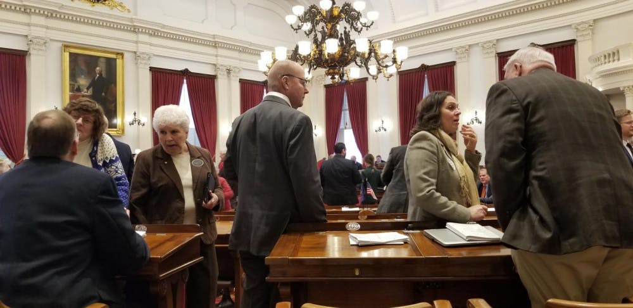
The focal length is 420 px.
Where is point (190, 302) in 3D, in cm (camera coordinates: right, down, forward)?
(-79, 93, 266)

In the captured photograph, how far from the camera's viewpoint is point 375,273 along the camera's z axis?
166 centimetres

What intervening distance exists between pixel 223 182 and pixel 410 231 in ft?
10.5

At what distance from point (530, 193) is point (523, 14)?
35.0 ft

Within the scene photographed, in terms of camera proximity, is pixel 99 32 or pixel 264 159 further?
pixel 99 32

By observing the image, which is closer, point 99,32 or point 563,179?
point 563,179

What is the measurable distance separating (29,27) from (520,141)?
11686mm

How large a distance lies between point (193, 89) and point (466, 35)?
7.84m

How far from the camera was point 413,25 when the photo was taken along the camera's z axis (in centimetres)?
1234

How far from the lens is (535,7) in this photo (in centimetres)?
1030

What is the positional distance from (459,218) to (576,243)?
33.2 inches

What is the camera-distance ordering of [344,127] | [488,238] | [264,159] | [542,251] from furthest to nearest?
[344,127] → [264,159] → [488,238] → [542,251]

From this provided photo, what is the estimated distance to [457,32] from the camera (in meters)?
11.5

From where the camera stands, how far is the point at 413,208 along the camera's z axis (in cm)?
251

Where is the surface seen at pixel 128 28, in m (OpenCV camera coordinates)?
(-5.02, -3.36, 11.34)

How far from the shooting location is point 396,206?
12.9 feet

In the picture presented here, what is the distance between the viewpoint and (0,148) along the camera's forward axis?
32.1 feet

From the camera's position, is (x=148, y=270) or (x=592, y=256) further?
(x=148, y=270)

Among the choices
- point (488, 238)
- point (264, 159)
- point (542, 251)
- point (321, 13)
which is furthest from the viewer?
point (321, 13)

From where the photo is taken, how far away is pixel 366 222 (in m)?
2.38

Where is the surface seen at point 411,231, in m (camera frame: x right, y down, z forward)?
(0.50, 0.41, 2.23)

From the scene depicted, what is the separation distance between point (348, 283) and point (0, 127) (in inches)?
426

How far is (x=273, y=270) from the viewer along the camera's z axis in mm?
1708
